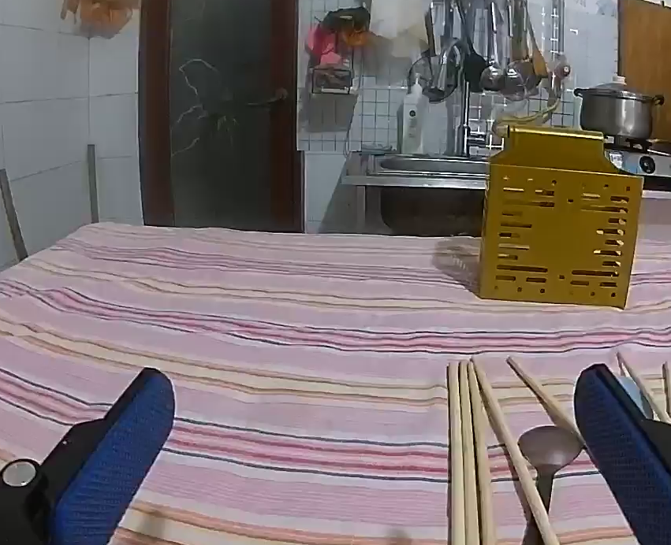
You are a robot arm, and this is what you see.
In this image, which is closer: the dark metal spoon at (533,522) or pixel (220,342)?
the dark metal spoon at (533,522)

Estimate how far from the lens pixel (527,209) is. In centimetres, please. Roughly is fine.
42 centimetres

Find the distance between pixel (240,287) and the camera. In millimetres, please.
463 millimetres

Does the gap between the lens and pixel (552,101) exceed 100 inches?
nope

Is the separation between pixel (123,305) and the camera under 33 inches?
yep

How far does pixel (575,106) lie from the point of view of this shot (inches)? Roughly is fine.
61 inches

